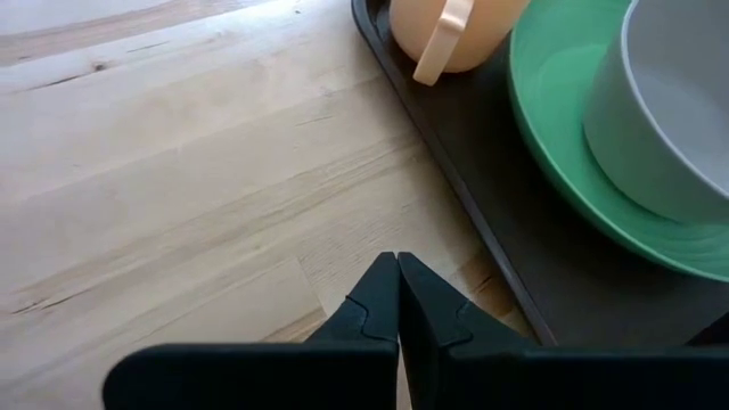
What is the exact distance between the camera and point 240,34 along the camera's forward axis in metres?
0.25

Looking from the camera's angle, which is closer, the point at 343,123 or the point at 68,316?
the point at 68,316

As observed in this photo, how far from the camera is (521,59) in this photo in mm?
261

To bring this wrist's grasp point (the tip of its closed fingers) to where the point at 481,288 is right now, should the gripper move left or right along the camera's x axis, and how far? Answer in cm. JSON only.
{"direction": "right", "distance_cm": 5.9}

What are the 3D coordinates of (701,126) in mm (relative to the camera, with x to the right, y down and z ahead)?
(257, -62, 281)

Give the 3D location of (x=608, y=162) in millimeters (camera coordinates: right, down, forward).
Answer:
(161, -30, 243)

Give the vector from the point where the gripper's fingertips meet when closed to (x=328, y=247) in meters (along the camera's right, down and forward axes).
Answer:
(-0.032, 0.004, 0.105)

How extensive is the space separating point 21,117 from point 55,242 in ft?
0.26

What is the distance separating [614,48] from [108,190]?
302 mm

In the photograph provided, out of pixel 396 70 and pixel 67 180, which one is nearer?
pixel 67 180

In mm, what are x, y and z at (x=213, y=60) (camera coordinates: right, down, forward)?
(-102, -97, 243)

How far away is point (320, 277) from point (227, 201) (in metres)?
0.07

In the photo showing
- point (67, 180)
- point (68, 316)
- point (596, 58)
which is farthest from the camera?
point (596, 58)

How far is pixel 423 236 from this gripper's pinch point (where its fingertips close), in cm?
12.2

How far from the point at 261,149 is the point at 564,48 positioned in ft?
0.82

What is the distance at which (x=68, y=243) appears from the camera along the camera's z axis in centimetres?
18.9

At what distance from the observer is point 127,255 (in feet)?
0.63

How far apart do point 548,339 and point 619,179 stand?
0.396 ft

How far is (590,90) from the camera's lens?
0.26 metres

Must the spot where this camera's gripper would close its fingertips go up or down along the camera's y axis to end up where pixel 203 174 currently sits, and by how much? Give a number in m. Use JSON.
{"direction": "up", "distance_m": 0.038}

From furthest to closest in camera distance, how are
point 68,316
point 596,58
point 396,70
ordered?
point 596,58
point 396,70
point 68,316

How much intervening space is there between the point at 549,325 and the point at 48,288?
0.892 ft

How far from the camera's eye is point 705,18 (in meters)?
0.26

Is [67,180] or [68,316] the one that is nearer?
[68,316]

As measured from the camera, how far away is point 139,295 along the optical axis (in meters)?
0.19

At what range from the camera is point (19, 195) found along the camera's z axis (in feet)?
0.63

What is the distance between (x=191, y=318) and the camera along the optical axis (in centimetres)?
18.9
